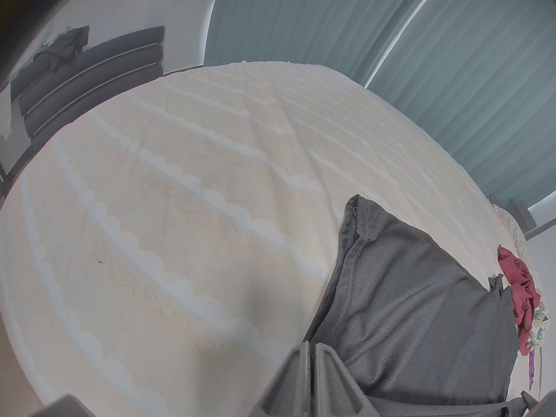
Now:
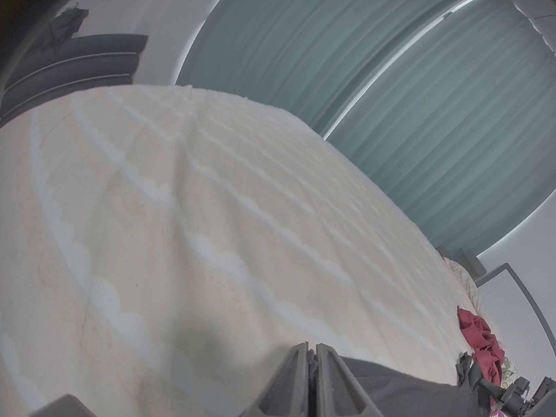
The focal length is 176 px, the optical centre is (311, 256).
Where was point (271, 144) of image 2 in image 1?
[327, 100]
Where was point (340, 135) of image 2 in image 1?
[378, 84]
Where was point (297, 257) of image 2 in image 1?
[365, 167]
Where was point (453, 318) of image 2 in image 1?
[492, 251]
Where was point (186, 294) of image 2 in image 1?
[319, 172]
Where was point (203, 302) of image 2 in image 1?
[327, 176]
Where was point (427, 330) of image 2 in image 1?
[461, 238]
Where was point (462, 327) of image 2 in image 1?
[500, 258]
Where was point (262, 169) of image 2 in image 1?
[330, 118]
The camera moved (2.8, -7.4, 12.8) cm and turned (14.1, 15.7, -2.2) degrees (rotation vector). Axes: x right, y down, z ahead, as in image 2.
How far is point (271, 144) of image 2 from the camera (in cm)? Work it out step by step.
Same point in image 1: (327, 100)
Lens distortion: too large to triangulate
Depth: about 32.7 cm
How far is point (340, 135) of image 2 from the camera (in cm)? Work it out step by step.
Same point in image 1: (378, 84)
Lens distortion: too large to triangulate
Depth: about 110.0 cm
